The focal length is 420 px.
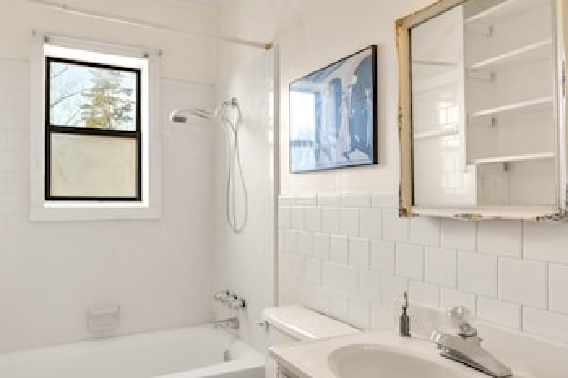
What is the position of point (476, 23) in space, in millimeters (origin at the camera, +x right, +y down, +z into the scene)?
(504, -446, 1244)

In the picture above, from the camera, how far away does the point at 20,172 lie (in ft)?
7.14

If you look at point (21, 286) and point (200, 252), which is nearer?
point (21, 286)

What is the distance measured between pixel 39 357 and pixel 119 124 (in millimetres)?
1484

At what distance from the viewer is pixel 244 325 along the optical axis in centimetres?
237

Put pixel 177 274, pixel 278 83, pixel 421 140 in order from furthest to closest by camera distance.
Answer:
pixel 177 274 > pixel 278 83 > pixel 421 140

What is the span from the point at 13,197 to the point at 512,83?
2336 mm

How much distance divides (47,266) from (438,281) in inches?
80.6

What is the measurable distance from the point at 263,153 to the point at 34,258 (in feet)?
4.71

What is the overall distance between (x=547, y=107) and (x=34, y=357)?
2489mm

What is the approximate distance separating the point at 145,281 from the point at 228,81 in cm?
137

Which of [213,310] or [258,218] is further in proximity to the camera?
[213,310]

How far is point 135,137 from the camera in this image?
8.73 ft

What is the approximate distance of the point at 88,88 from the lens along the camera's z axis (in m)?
2.54

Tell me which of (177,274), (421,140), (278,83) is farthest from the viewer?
(177,274)

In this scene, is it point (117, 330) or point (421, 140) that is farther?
point (117, 330)

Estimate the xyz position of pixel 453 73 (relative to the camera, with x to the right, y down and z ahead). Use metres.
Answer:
(0.47, -0.33, 1.30)

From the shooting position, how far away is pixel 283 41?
6.90ft

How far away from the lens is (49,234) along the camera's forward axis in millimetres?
2241

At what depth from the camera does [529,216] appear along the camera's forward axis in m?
1.07

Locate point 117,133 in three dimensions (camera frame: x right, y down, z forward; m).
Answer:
(-1.11, -0.36, 2.61)

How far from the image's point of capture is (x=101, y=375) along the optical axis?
2245mm

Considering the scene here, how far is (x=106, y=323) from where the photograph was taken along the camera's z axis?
7.72 ft
